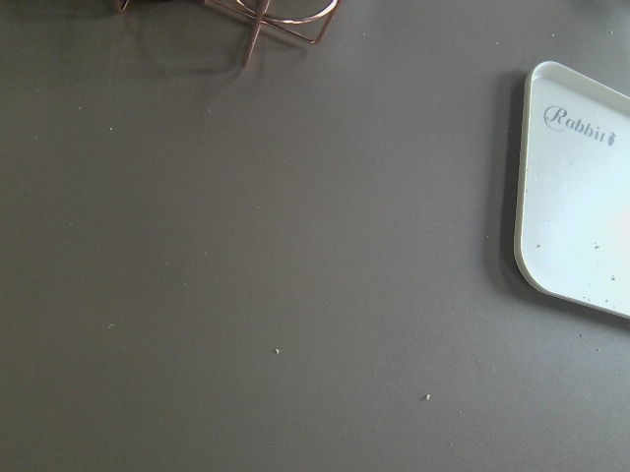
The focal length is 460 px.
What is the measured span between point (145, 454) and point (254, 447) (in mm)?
62

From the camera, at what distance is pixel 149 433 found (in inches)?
10.22

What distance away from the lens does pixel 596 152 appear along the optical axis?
1.416ft

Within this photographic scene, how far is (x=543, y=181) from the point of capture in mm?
400

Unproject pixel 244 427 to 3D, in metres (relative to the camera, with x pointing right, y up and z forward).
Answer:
(-0.043, -0.114, 0.277)

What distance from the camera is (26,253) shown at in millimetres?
260

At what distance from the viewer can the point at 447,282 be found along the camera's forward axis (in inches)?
13.64

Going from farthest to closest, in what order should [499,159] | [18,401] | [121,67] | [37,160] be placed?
[499,159] → [121,67] → [37,160] → [18,401]

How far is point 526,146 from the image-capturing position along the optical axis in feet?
1.27

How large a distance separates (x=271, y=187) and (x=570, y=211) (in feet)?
0.88

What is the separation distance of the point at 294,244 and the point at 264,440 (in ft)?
0.41

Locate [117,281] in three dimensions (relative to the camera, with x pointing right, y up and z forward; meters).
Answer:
(-0.117, -0.026, 0.272)

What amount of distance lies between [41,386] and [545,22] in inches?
20.50

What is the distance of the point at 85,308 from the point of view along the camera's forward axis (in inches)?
10.36

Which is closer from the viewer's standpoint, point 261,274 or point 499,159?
point 261,274

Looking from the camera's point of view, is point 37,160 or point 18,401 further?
point 37,160

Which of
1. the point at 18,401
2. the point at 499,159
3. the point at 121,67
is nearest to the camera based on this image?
the point at 18,401

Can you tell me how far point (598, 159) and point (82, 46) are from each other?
441 mm

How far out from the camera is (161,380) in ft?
0.88

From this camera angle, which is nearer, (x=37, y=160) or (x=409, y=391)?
(x=37, y=160)

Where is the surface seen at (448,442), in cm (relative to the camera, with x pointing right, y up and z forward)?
(9.2, -14.1, 31.8)

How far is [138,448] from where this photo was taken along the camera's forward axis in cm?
25.6

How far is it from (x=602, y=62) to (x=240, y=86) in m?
0.38
